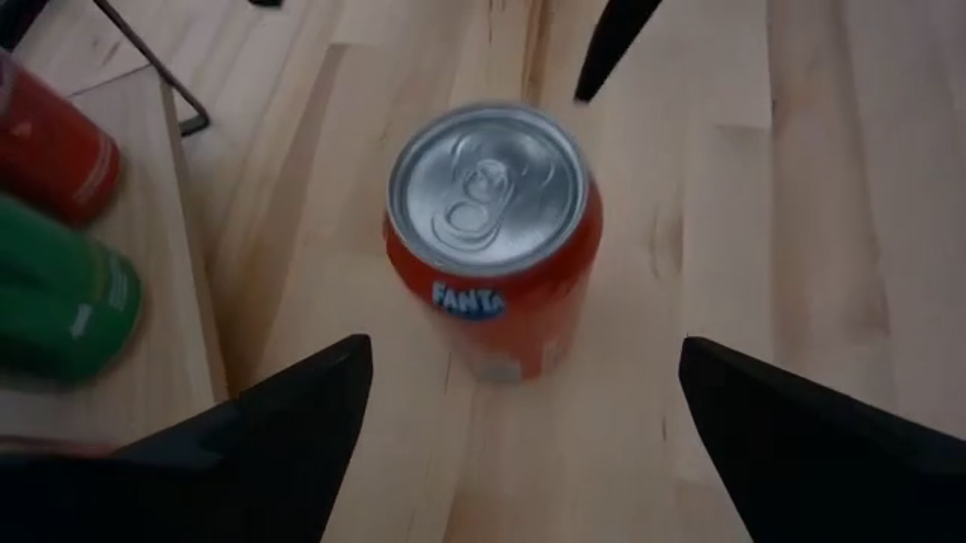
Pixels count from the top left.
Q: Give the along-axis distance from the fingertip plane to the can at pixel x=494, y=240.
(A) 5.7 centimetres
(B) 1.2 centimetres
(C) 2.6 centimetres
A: C
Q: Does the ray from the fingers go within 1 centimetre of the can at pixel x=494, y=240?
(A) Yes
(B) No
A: B
